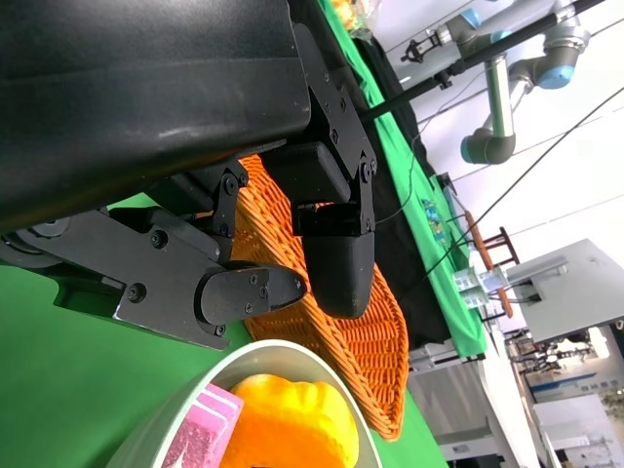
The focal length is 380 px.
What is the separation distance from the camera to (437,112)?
6.084 ft

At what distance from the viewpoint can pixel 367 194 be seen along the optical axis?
5.69 inches

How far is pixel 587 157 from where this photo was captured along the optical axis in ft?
5.812

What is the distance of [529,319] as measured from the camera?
129.8 cm

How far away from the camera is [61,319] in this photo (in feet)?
0.702

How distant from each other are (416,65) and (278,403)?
4.787 ft

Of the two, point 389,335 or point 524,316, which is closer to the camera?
point 389,335

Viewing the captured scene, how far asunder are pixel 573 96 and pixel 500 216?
2.067 feet

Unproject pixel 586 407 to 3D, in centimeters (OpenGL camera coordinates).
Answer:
(405.1, -261.3, -572.6)

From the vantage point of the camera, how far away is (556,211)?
6.197 feet

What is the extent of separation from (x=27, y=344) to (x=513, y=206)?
2069 mm

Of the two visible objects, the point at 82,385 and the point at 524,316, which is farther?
the point at 524,316

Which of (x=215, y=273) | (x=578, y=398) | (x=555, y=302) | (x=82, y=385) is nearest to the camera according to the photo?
(x=215, y=273)

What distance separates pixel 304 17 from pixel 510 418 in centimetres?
126.3

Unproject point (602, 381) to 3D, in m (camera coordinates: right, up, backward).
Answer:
(4.112, -2.138, -5.491)

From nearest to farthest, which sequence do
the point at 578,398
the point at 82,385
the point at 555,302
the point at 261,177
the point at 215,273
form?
the point at 215,273
the point at 82,385
the point at 261,177
the point at 555,302
the point at 578,398

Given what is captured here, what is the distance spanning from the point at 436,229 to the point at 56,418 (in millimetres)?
951

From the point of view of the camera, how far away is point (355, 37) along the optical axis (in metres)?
1.012

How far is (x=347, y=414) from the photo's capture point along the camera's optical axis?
0.825ft

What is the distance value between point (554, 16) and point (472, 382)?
4257mm

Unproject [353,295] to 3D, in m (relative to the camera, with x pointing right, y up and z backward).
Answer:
(0.013, -0.023, -0.146)

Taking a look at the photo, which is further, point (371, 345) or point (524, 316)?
point (524, 316)

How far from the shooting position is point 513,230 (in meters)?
1.965
